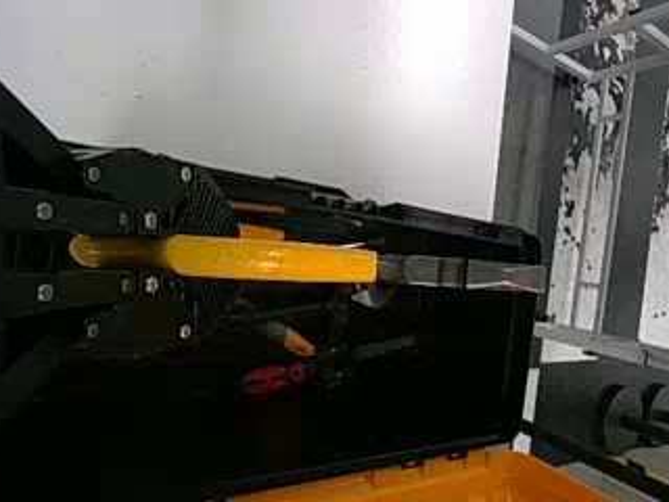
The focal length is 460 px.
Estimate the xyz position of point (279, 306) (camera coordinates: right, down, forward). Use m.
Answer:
(-0.048, 0.049, 0.412)

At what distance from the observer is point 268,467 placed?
0.28m

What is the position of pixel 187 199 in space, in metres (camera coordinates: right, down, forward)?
(-0.055, -0.020, 0.179)

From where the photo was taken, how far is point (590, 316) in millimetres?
1830

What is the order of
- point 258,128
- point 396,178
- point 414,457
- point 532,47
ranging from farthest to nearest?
point 532,47 → point 396,178 → point 258,128 → point 414,457

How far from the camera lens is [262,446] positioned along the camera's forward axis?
30.5cm

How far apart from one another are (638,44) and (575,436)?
1765mm

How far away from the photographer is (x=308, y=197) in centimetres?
27.5

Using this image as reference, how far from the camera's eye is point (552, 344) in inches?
68.70

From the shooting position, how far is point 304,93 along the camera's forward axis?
1.376 ft

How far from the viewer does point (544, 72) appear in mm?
1621

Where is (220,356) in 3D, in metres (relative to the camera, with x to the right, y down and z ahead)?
(-0.095, 0.089, 0.395)

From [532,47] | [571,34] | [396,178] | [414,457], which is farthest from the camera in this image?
[571,34]

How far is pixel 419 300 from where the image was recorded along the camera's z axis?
48.4cm

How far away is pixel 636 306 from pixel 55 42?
7.743 ft

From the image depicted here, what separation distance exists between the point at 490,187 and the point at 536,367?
141.7 centimetres

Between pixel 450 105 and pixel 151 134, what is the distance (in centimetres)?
30.8

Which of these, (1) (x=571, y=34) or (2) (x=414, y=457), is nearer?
(2) (x=414, y=457)

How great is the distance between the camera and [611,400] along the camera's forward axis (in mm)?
1903

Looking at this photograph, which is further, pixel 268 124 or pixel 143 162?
pixel 268 124

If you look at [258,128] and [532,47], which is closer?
[258,128]

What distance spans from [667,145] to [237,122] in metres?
2.42

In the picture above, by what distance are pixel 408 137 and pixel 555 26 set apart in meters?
1.56
